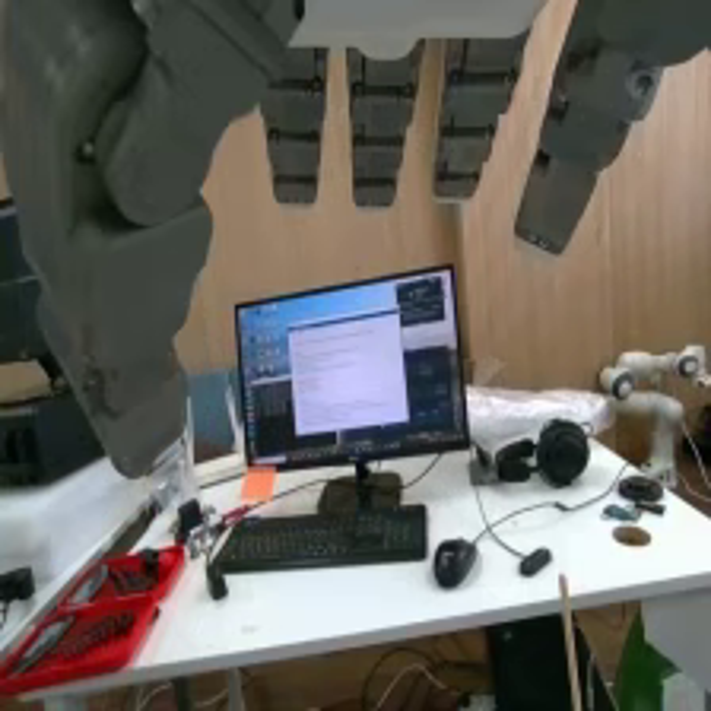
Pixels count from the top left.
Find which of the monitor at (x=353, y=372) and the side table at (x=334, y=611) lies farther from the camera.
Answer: monitor
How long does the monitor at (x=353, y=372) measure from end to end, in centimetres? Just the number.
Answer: 52.6
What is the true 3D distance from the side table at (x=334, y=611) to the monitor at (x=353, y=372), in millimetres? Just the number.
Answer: 427
